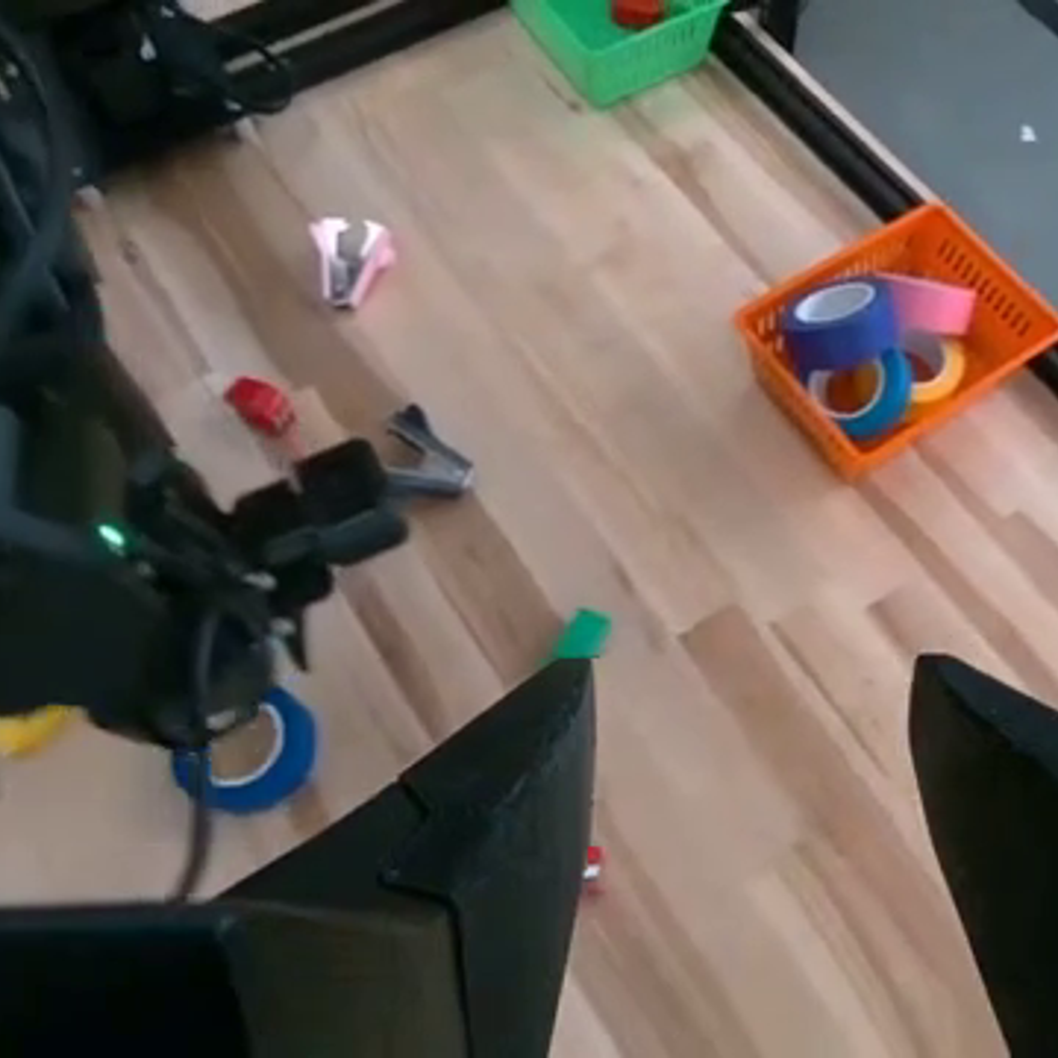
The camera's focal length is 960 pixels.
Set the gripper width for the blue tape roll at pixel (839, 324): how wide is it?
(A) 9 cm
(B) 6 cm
B
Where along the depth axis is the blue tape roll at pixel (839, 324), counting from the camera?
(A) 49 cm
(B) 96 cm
A
